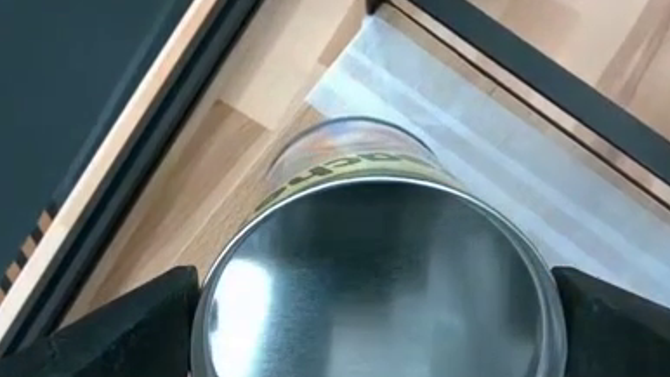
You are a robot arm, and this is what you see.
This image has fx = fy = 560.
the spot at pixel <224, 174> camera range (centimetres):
36.0
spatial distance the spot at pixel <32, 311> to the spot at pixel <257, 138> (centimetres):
17.8
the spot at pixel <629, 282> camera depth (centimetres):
19.7
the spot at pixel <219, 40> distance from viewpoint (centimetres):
35.6
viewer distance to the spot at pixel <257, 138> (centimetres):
36.2
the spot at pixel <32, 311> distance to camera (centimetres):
34.5
